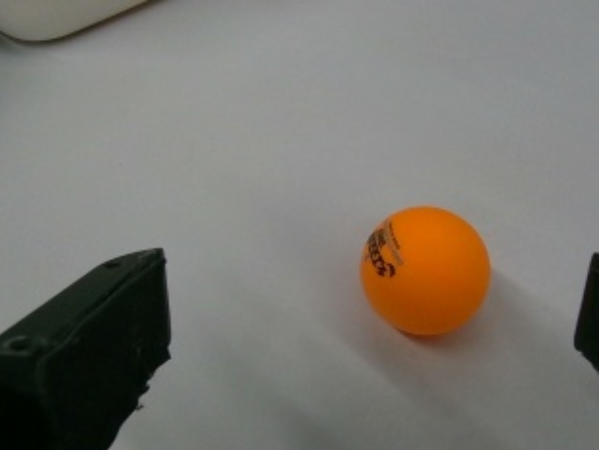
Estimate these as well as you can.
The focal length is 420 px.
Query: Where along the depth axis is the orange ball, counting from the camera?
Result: 11.7 centimetres
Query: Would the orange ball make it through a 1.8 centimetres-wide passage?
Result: No
